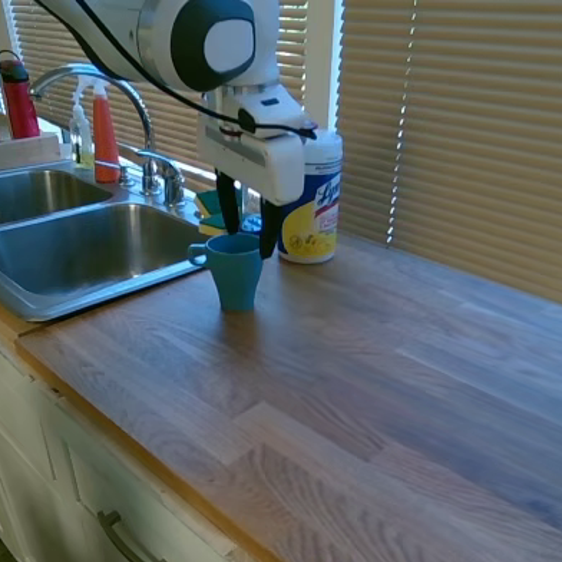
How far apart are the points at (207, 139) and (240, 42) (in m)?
0.205
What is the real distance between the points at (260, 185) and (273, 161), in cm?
5.5
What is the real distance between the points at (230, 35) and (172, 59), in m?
0.061
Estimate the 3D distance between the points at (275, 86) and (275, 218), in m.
0.151
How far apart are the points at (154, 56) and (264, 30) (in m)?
0.128
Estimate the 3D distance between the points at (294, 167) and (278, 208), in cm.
7.4
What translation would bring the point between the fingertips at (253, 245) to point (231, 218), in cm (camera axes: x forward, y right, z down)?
0.6, -3.0, -3.9
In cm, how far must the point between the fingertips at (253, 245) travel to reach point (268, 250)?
5.3
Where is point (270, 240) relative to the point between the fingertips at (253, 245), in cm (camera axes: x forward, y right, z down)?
-5.7, 2.3, 0.3
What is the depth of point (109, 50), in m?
0.577
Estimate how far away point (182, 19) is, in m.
0.513
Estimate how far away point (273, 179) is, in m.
0.648
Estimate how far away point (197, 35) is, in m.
0.519
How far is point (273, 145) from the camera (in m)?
0.619
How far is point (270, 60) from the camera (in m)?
0.619
